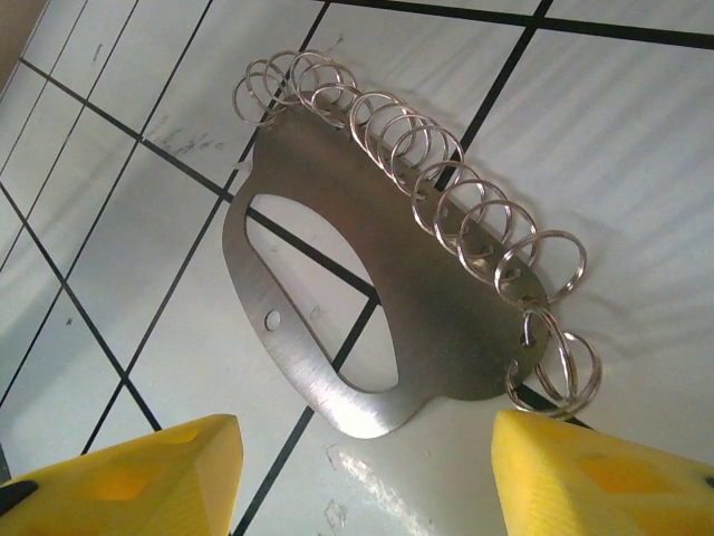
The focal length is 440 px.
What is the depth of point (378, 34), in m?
0.174
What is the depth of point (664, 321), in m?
0.101
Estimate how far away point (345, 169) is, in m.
0.165
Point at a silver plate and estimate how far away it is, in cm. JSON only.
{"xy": [454, 332], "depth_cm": 12.6}
